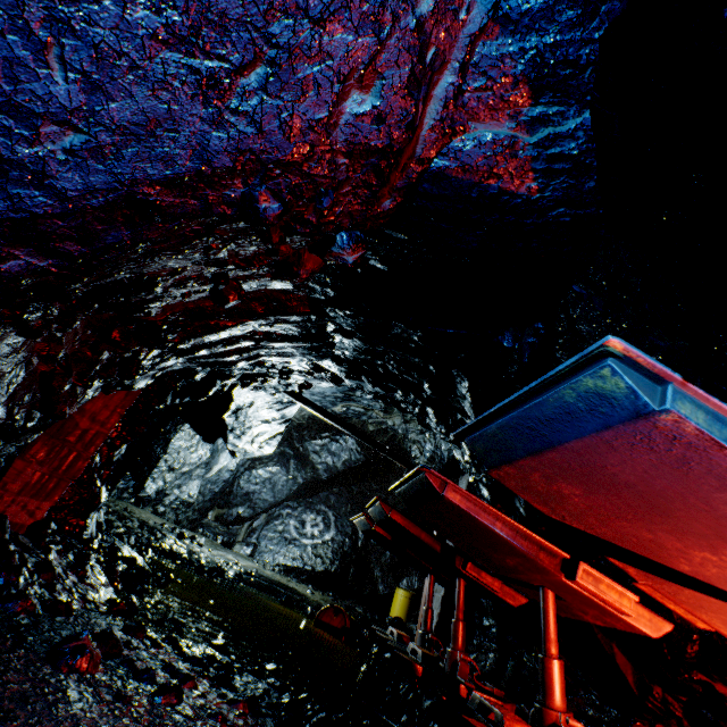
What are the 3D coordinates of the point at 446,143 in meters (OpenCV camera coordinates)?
(0.44, -1.15, 1.90)

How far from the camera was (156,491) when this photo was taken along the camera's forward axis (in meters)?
11.3

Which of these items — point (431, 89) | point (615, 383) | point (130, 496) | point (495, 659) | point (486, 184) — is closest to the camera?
point (431, 89)

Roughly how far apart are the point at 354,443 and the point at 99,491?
39.2ft

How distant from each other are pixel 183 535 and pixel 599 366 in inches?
416

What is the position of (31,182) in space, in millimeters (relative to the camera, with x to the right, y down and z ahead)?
(-1265, -690, 1384)

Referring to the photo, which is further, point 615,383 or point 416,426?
point 416,426

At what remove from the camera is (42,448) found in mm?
3865

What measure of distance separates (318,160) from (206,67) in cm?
53

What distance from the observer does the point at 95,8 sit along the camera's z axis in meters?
1.16

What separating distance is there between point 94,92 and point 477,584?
7.95m

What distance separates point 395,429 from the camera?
13477mm

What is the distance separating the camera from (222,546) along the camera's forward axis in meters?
12.4

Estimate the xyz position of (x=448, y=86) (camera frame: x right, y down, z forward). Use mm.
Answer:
(401, -1309, 1721)

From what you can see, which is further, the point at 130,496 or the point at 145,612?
the point at 130,496

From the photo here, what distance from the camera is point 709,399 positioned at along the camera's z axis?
1707 mm

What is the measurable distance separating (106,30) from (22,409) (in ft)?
9.80

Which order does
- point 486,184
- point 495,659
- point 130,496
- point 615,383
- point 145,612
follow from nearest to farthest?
1. point 615,383
2. point 486,184
3. point 145,612
4. point 495,659
5. point 130,496

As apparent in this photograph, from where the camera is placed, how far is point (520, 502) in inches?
179

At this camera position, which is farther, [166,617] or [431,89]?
[166,617]

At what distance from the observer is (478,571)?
639 cm

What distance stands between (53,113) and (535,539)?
503cm

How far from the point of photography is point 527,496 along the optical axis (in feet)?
9.98
